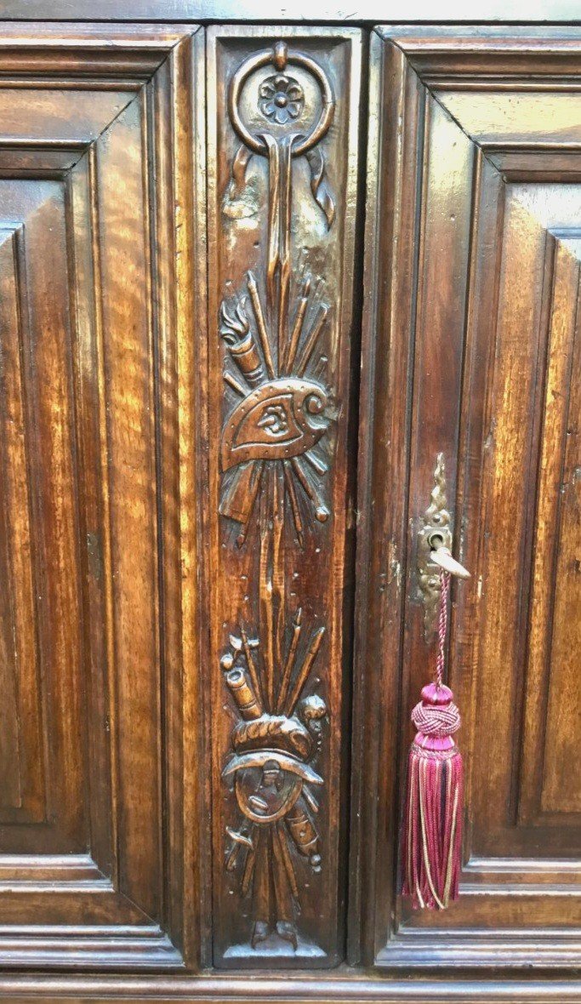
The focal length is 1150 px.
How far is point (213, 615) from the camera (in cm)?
69.1
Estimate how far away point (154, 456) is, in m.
0.682
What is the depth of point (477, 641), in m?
0.701
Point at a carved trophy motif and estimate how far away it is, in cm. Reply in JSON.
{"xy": [275, 492], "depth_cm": 67.7}
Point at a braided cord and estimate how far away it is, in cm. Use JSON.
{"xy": [441, 625], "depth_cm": 68.2}
